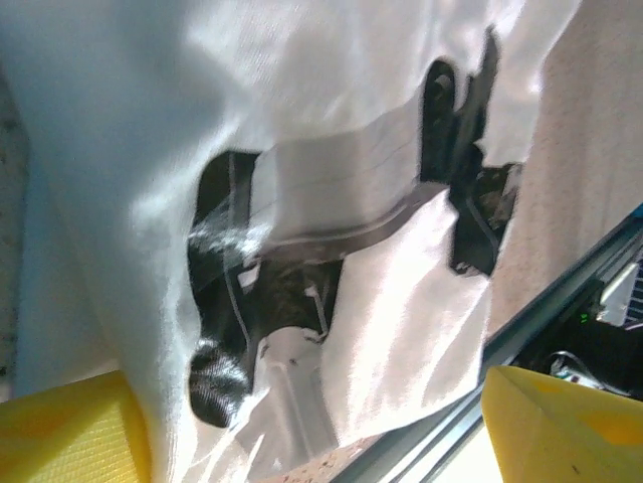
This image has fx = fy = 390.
Prompt: Depth of the white fabric at (302, 101) from the viewer, in cm?
Response: 10 cm

Prompt: What's nearer the camera in this picture, pixel (510, 349) or pixel (528, 25)?
Response: Pixel (528, 25)

Prompt: Depth estimate for pixel (344, 147), please. Answer in cm.
Response: 11 cm

Prompt: Report the depth value at pixel (44, 467). Answer in cm.
Response: 5 cm

Prompt: How far does the camera sit from pixel (624, 111), in cm?
Response: 37 cm

Prompt: Depth to pixel (113, 29), please. Answer in cm.
Response: 8 cm

